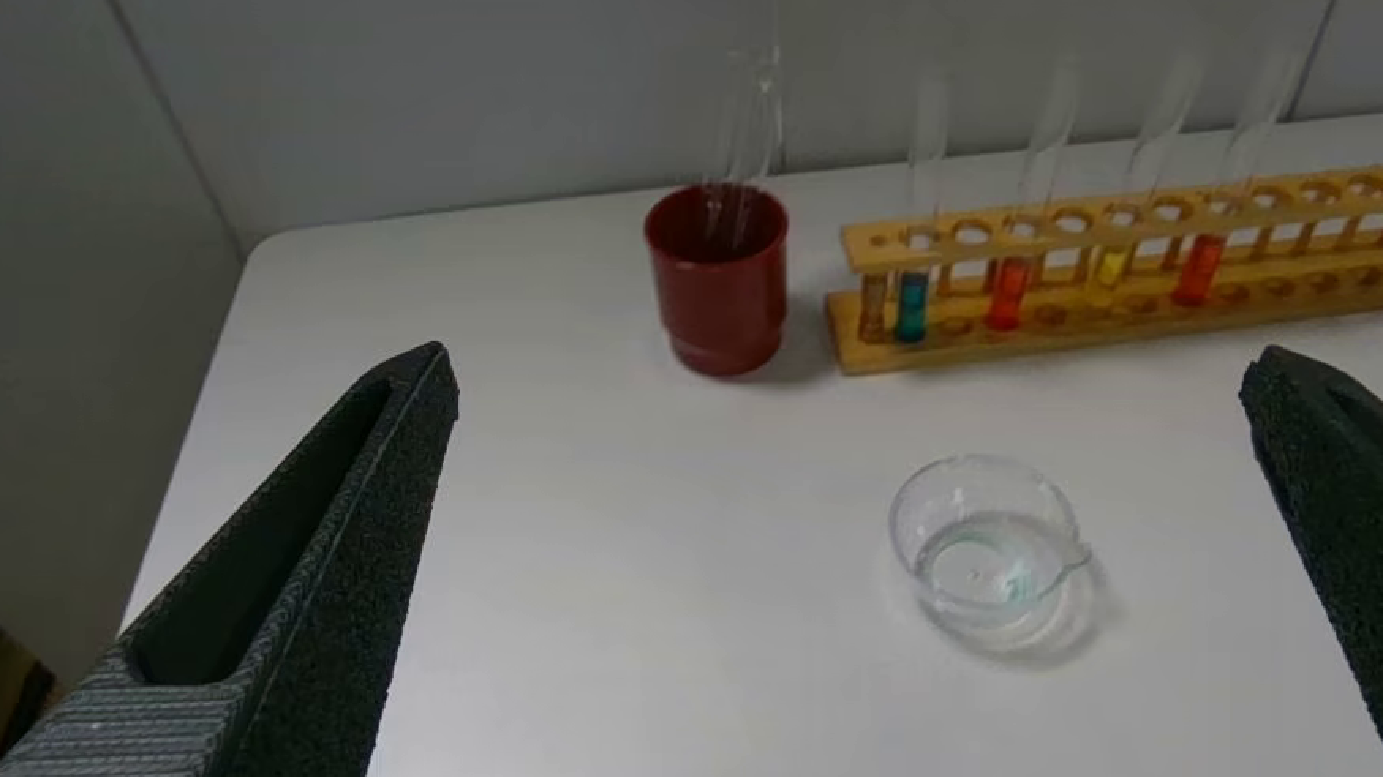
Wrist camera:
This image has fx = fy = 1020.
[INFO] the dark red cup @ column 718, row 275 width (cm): 7.2
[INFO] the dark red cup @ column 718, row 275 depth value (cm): 55.0
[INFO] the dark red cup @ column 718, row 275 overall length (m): 0.111
